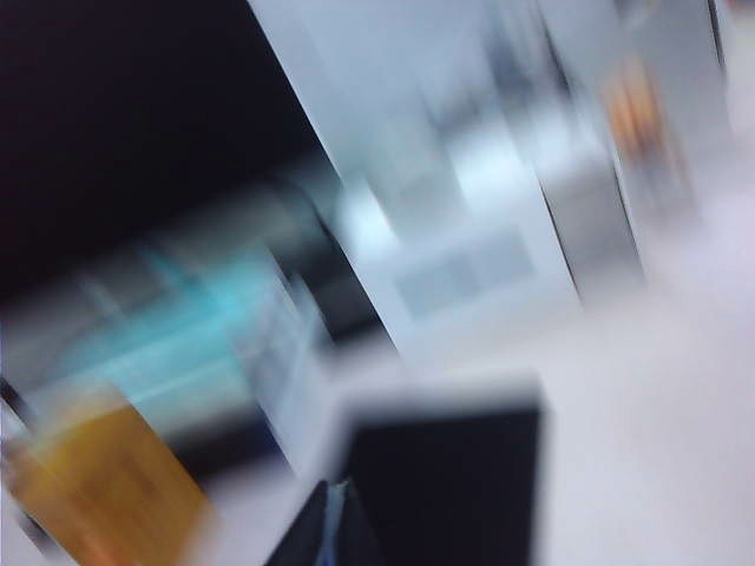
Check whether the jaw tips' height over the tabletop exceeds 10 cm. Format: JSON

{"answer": true}

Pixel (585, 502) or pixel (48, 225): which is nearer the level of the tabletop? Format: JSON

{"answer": "pixel (585, 502)"}

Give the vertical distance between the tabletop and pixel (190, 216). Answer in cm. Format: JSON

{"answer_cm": 21.7}

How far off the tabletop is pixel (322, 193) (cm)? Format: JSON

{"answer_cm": 18.6}

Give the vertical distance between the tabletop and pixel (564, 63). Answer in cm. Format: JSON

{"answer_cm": 16.3}

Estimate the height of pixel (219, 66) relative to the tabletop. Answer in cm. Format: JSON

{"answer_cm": 31.2}

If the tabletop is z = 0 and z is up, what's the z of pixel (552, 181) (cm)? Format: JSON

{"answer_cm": 12.3}

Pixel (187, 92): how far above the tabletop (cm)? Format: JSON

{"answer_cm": 30.6}

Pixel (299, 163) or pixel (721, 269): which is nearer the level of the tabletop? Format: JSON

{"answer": "pixel (721, 269)"}

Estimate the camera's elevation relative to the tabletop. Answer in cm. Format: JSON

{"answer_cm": 29.7}

